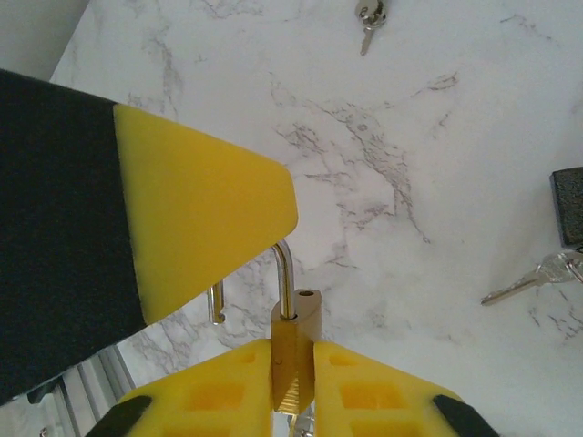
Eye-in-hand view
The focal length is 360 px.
- For the log: distance between point (321,348) and point (572,178), in centimetres? Number only.
= 11.4
- For the log: distance between point (76,240) and point (139,269), in centimetres? Number only.
= 1.0
- For the log: distance between point (114,75) and point (208,130), in centimetres? Number only.
= 17.7
- Estimate the distance from the camera to point (114,75). (Unit: centimetres) Number only.
= 36.6
- I want to know how far point (208,130) is from the camera. (Unit: centimetres) Number only.
= 26.6
